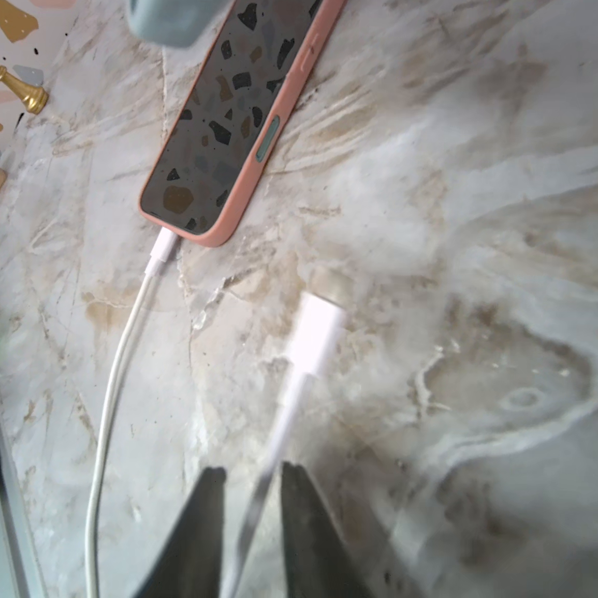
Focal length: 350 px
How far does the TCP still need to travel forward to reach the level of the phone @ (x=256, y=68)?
Around 13.4 centimeters forward.
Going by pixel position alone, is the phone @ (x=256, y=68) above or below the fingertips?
In the image, the phone @ (x=256, y=68) is above the fingertips.
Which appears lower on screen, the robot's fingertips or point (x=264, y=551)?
In the camera image, point (x=264, y=551) appears lower than the robot's fingertips.
